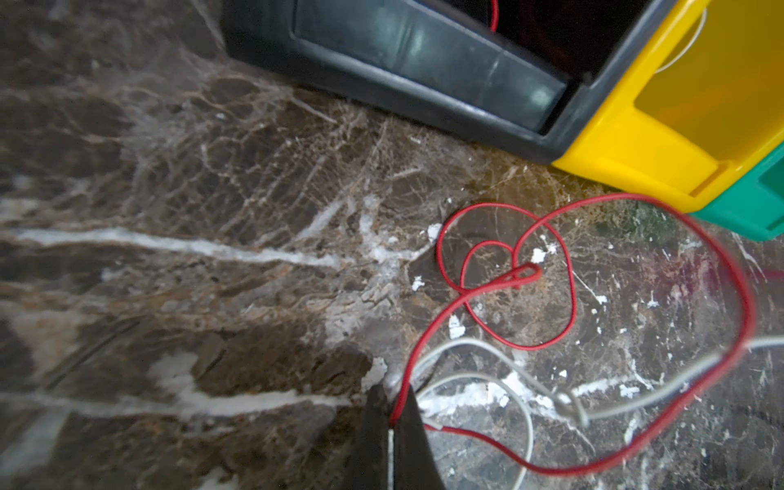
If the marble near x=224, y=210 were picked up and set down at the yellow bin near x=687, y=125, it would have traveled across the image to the right.
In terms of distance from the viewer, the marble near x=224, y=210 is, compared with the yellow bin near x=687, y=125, closer.
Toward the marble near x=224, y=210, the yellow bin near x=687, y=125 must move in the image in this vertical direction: down.
